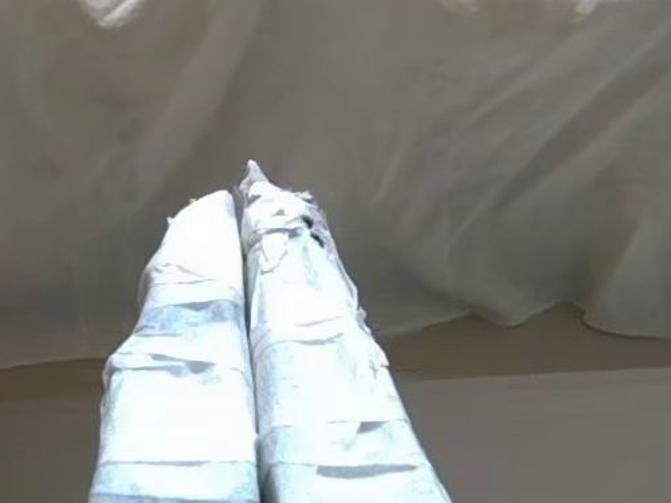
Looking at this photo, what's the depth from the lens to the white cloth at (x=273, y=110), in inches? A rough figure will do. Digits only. 24
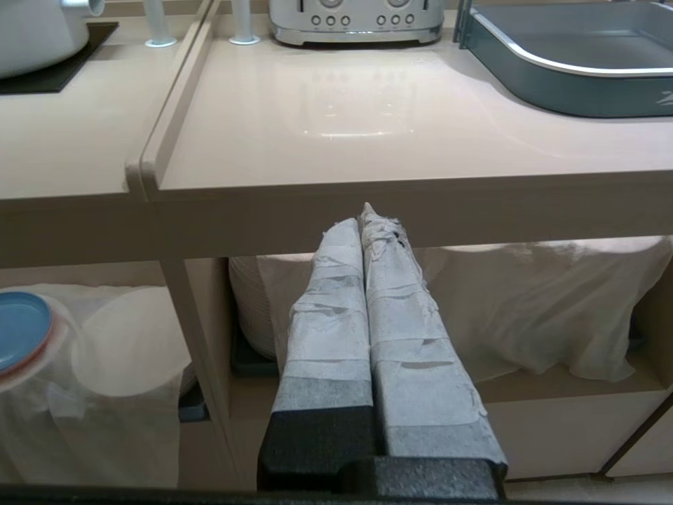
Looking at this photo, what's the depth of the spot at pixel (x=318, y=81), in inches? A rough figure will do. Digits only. 26
